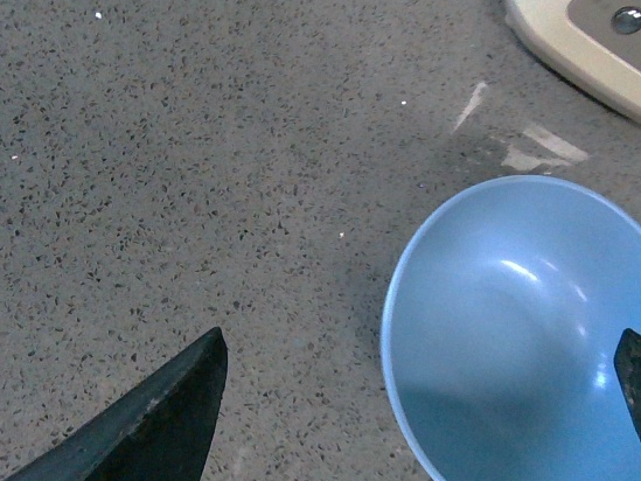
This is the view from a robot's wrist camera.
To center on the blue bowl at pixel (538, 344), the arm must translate right.
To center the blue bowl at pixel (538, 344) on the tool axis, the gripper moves 0.07 meters right and 0.09 meters down.
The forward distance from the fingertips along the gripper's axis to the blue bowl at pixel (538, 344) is 0.10 meters.
